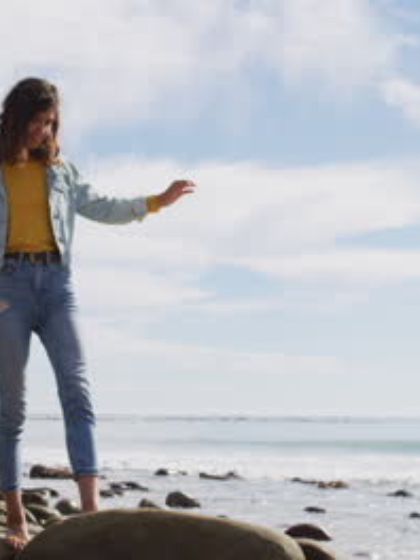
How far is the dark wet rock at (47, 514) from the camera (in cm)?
907.0
